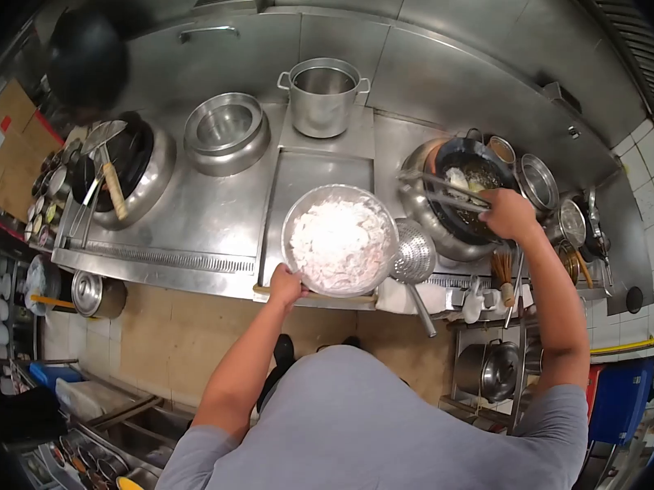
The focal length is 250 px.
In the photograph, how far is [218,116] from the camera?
88.3 cm

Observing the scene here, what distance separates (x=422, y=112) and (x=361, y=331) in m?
1.32

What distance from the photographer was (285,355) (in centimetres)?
138.6

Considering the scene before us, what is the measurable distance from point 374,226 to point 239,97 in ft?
2.46

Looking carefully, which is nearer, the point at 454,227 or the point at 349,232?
the point at 349,232

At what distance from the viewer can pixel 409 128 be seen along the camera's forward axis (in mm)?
1106

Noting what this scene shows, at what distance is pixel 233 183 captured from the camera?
36.36 inches

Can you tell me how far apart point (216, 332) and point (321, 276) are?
1.04m

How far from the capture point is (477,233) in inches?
30.94

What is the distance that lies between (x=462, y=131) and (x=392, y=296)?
945 mm

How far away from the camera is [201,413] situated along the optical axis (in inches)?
11.33

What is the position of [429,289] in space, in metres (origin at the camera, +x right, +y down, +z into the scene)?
(0.352, 0.155, 0.812)

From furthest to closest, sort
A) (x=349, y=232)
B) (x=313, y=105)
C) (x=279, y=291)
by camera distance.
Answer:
1. (x=313, y=105)
2. (x=349, y=232)
3. (x=279, y=291)

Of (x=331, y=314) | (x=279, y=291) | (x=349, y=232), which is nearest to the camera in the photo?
(x=279, y=291)

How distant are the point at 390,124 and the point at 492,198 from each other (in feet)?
2.64

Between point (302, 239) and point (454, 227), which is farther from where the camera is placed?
point (454, 227)

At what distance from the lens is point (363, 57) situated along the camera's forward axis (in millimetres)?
813

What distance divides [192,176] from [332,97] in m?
0.64

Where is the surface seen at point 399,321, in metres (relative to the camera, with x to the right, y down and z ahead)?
(0.475, 0.503, 1.549)

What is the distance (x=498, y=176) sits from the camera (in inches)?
34.67

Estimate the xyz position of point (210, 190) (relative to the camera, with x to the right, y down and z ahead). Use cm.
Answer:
(-45.7, -21.1, 89.9)

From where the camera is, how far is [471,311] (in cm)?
73.0
